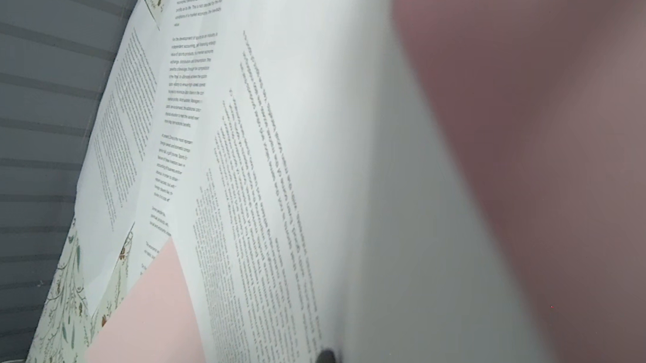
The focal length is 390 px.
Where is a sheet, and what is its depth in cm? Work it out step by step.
Position in the image: (125, 115)
Edges: (85, 295), (147, 6)
Size in the image = √((147 − 85)² + (295 − 6)²) = 296 px
Physical size ≈ 32.7 cm
Distance = focal length × physical size ÷ size in the image = 390 × 32.7 ÷ 296 = 43.1 cm
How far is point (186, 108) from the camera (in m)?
0.334
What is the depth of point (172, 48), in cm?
36.8
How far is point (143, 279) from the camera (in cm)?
35.9
